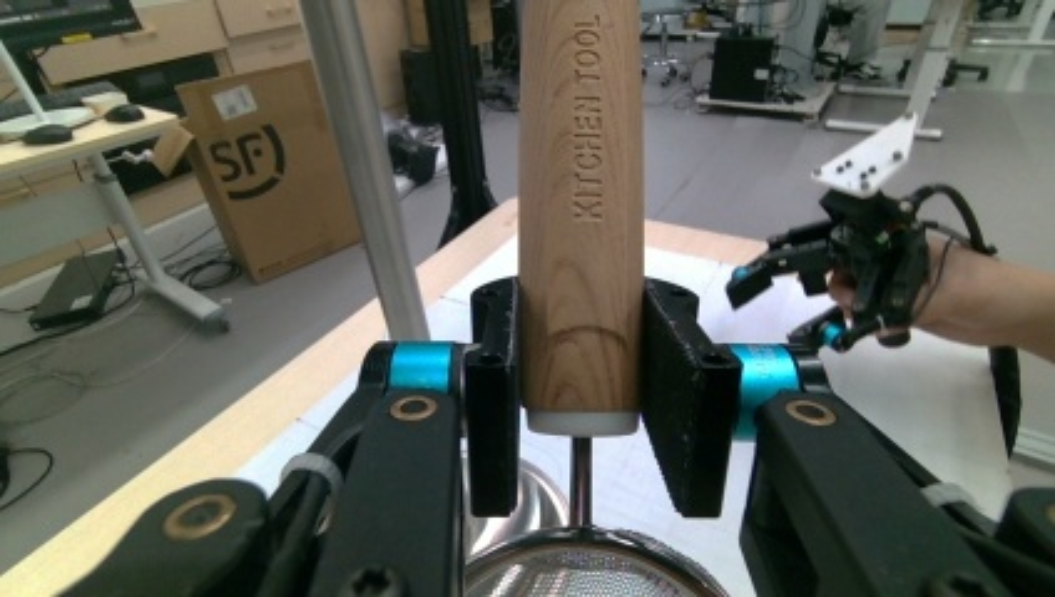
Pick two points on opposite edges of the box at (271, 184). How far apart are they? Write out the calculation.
True span ≈ 63.2 cm
Opposite edges: (239, 75), (296, 266)
Span in the image = √((296 - 239)² + (266 - 75)²) = 199 px
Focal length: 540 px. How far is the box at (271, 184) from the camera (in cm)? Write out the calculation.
Depth = focal length · true span / span in the image = 540 · 63.2 / 199 = 171.5 cm
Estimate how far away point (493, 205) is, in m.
1.587
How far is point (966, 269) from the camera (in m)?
0.368
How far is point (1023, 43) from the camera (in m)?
3.484
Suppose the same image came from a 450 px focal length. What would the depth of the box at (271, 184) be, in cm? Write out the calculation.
Depth = focal length · true span / span in the image = 450 · 63.2 / 199 = 142.9 cm
